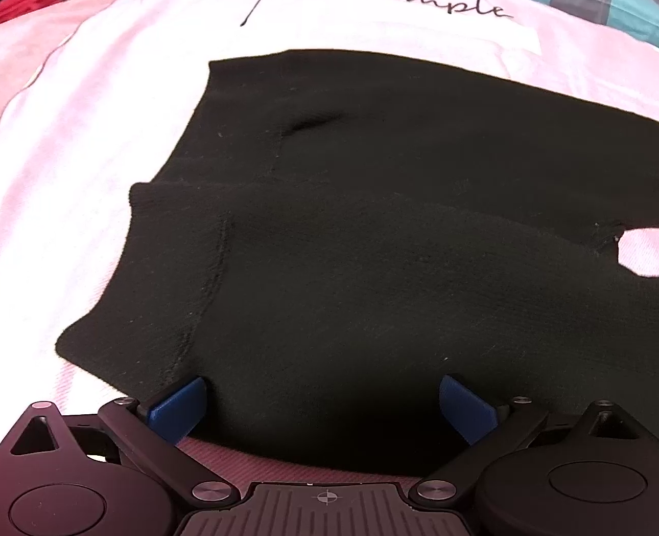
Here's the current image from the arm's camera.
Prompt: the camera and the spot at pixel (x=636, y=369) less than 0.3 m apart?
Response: Yes

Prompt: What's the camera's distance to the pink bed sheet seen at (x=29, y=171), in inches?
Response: 8

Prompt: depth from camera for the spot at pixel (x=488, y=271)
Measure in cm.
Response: 14

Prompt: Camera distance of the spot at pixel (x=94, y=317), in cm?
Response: 16

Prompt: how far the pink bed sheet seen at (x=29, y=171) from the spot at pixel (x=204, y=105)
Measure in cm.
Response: 14

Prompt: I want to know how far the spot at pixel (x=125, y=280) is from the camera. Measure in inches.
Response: 7

